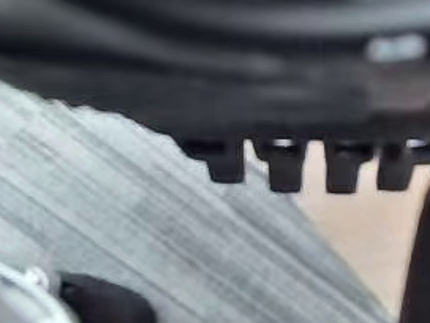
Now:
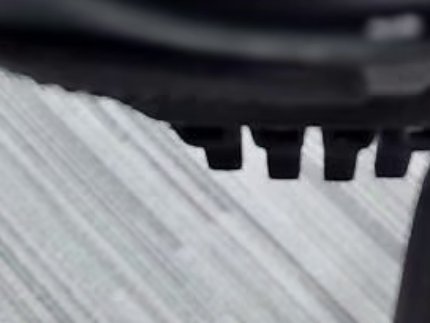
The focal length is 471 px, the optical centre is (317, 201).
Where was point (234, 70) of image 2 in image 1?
on the gripper
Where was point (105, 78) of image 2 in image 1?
on the gripper
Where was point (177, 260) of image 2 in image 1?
hidden
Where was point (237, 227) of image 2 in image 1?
hidden
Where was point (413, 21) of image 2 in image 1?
moved
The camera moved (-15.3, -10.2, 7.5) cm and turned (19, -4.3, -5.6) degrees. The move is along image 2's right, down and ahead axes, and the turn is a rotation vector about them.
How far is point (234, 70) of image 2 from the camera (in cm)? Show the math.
Match in image 1: it moves with the camera, so can't triangulate
Depth ≈ 5.1 cm
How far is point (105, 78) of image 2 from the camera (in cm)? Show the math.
Match in image 1: it moves with the camera, so can't triangulate
Depth ≈ 5.5 cm
